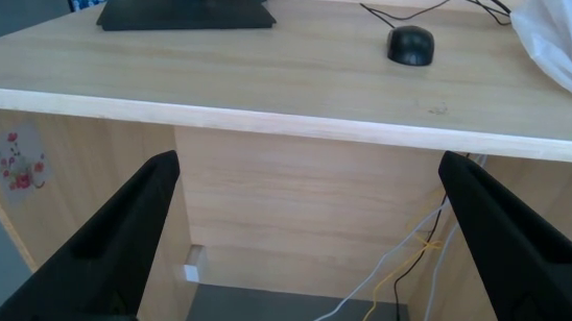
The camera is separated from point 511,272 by 8.8 cm.
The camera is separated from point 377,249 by 94.8 cm.
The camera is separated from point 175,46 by 34.6 cm.
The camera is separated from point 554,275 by 7.5 cm.
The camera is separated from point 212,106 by 22.5 cm.
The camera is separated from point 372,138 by 22.6 cm.
